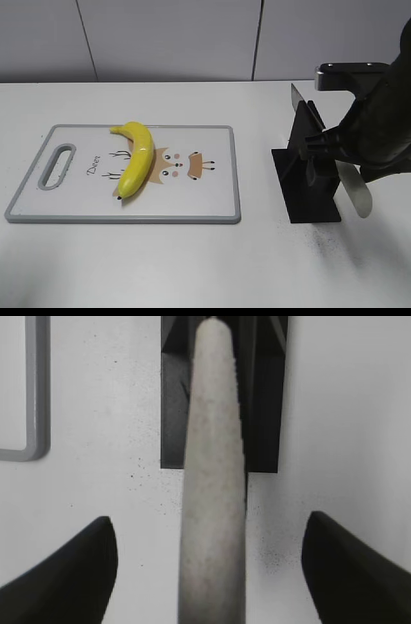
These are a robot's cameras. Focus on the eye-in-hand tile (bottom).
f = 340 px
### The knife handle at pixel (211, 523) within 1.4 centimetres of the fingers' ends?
No

